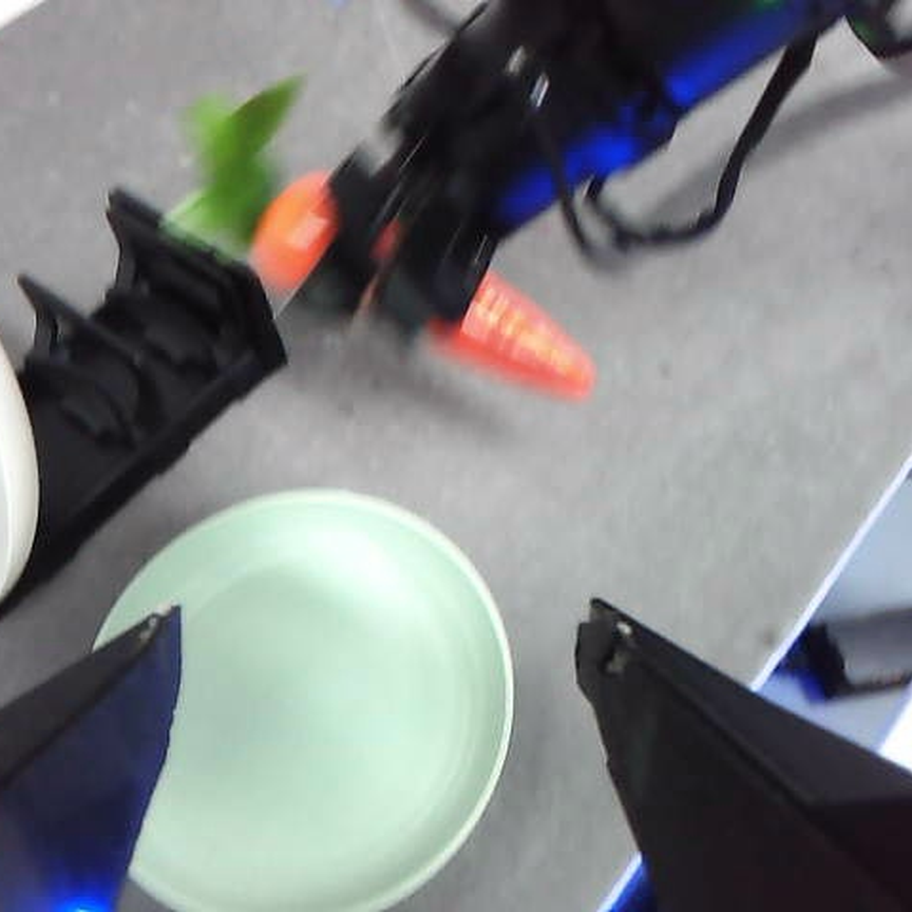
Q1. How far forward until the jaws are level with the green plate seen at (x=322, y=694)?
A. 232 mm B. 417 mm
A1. A.

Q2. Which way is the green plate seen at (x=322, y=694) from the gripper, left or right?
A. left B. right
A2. A.

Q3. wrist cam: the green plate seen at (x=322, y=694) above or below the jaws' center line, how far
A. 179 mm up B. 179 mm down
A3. B.

